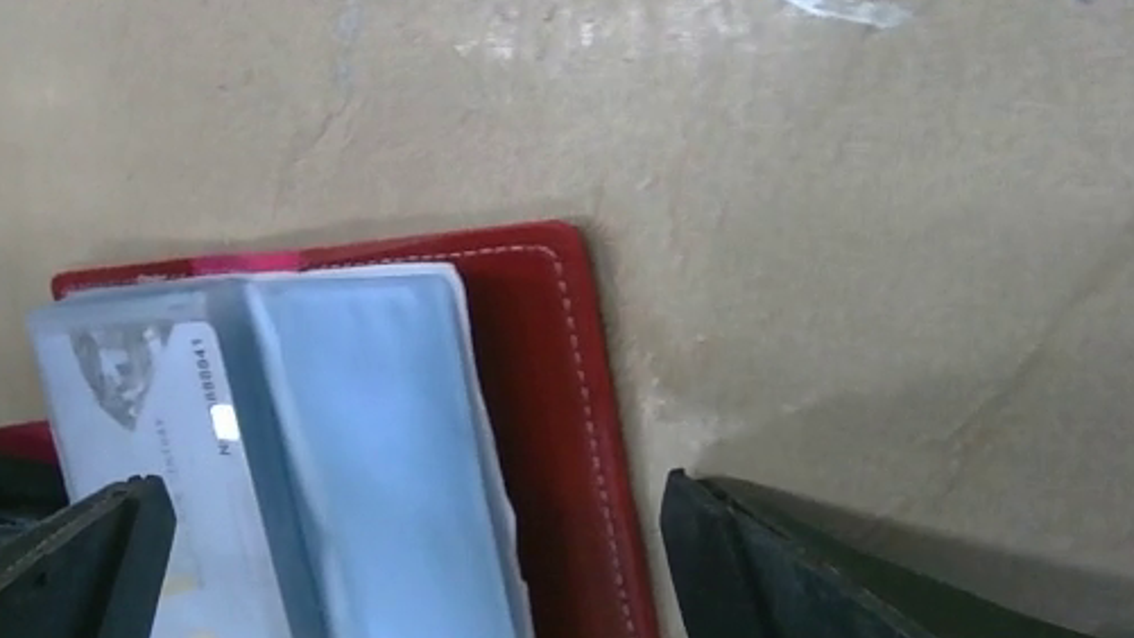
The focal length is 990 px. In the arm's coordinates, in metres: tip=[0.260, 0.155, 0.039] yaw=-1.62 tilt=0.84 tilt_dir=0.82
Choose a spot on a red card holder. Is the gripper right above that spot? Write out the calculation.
Red card holder: at (523, 263)
Going straight down, the gripper lands at: (496, 473)
Offset right in the picture: about -0.002 m
Offset up in the picture: about 0.034 m
Picture right, in the arm's axes = (cos(yaw), sin(yaw)) = (cos(-1.62), sin(-1.62)) = (-0.049, -0.999)
Picture up, in the arm's axes = (-sin(yaw), cos(yaw)) = (0.999, -0.049)
Move = offset right * picture right + offset up * picture up = -0.002 * (-0.049, -0.999) + 0.034 * (0.999, -0.049) = (0.034, 0.000) m
Target = tip + move = (0.260, 0.155) + (0.034, 0.000) = (0.294, 0.155) m
Length of the move = sqrt(0.034^2 + 0.000^2) = 0.034 m
Lined up (within 0.02 m)? 0.034 >= 0.02, so no
